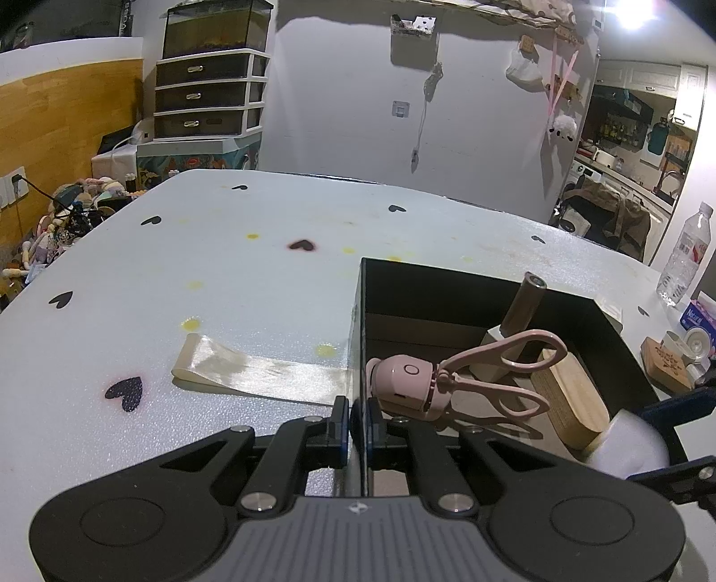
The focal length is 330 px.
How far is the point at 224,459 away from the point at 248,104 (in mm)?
1062

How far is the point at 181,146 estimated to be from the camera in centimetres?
78.2

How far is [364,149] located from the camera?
105.3cm

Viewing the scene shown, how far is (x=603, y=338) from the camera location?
211mm

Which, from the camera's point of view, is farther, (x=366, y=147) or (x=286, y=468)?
(x=366, y=147)

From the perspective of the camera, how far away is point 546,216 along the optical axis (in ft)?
3.644

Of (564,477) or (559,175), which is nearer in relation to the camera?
(564,477)

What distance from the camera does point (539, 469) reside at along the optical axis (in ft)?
0.216

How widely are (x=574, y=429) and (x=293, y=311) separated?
0.234 metres

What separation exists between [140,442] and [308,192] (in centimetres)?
44.0

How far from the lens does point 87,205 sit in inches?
24.83

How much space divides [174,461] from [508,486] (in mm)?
81

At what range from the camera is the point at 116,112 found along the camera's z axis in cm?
78.3

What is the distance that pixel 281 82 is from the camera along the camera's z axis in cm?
90.5

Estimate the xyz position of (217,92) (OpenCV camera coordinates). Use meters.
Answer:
(-0.415, -0.691, 0.744)

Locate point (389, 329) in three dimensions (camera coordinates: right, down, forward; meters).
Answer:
(0.024, 0.002, 0.245)

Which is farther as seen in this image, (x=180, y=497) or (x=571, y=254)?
(x=571, y=254)
